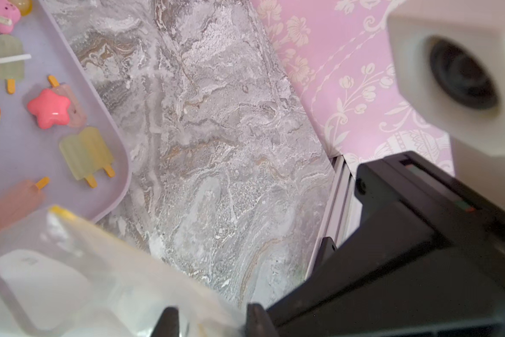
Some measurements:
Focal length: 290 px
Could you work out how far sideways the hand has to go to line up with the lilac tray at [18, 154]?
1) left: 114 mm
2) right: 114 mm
1) left: 114 mm
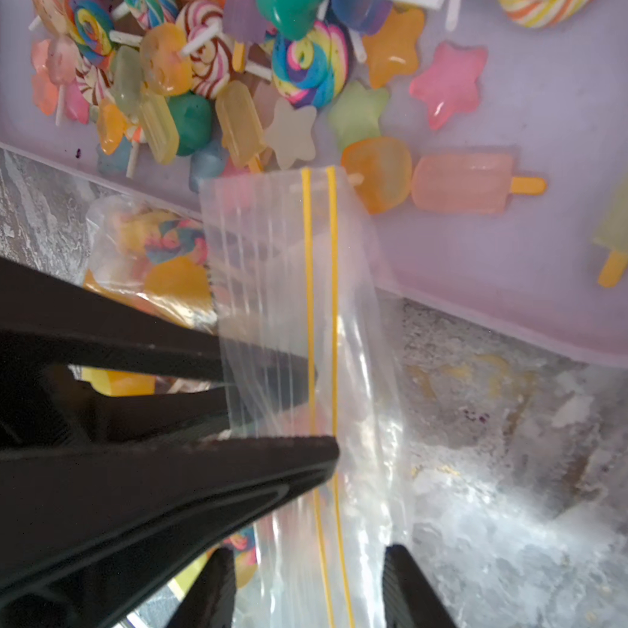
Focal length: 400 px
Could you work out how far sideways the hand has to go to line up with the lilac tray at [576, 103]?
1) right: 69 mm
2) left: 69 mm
1) right: 69 mm
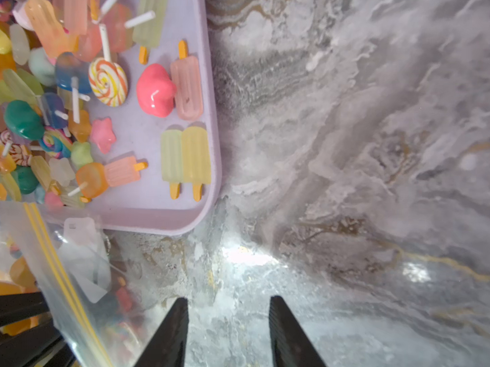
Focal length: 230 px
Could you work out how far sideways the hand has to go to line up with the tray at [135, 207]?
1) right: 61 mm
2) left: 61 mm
2) left: 61 mm
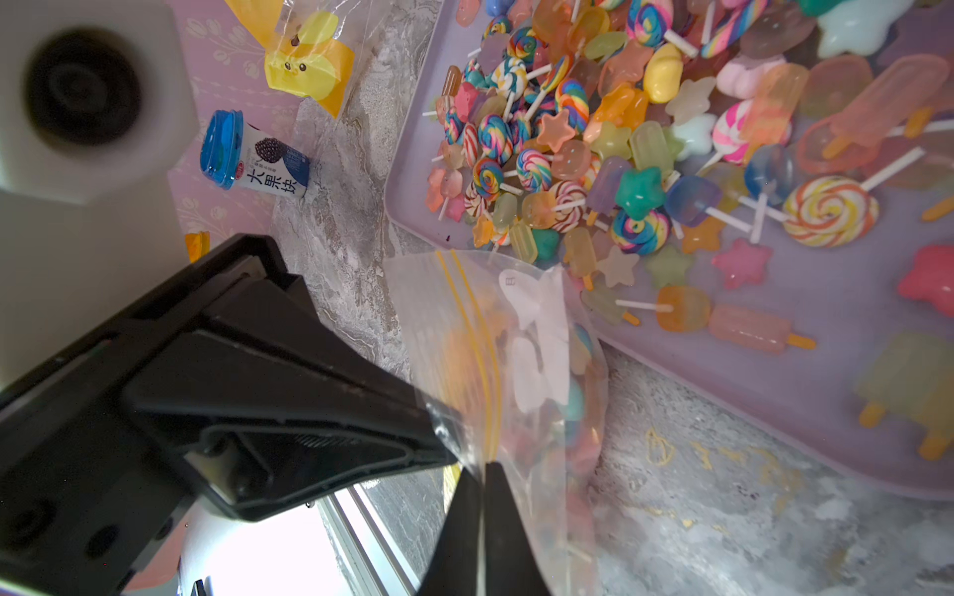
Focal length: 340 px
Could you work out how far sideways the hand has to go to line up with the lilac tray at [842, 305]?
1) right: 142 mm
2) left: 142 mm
1) right: 142 mm
